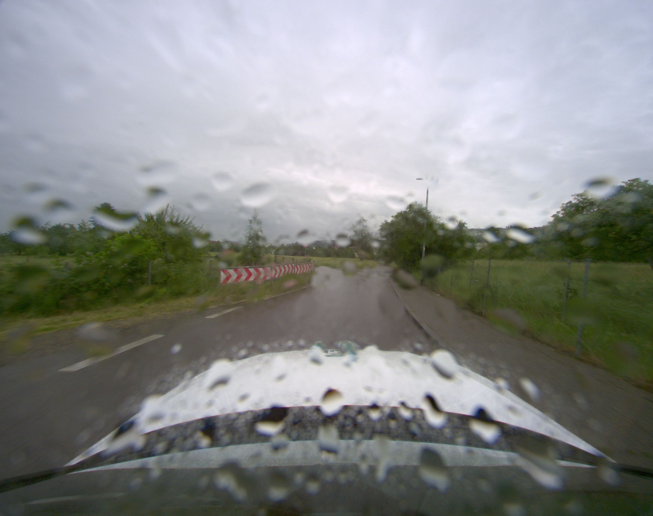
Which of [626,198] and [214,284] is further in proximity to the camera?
[214,284]

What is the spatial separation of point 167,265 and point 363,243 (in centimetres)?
4730

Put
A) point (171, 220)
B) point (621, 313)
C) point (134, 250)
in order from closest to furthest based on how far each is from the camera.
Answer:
1. point (621, 313)
2. point (134, 250)
3. point (171, 220)

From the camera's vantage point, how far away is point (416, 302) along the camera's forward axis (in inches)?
316

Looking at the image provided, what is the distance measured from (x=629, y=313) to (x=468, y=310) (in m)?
2.99

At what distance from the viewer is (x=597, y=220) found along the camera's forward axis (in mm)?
6131

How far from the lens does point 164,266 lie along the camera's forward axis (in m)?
10.1

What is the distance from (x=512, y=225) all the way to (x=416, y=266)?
4369cm

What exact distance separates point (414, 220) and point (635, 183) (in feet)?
120

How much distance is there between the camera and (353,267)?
3493cm

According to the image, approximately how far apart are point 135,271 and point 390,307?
850 centimetres

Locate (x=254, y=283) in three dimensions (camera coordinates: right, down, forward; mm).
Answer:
(-3701, 1263, 11809)

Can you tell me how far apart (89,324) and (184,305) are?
217cm

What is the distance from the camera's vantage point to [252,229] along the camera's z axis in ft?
74.4

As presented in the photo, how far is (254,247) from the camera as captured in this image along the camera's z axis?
23425 mm

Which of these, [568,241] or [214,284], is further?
[214,284]

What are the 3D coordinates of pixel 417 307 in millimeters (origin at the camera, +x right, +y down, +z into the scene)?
(2558, 1485, 7225)

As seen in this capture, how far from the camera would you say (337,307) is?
25.4 ft

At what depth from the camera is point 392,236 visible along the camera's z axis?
81.2 ft

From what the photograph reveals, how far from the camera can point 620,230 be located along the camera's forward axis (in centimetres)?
614

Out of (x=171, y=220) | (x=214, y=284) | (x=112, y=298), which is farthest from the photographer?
(x=171, y=220)

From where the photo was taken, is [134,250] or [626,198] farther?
[134,250]

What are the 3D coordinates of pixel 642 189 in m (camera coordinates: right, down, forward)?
(7.95, -1.68, 6.23)
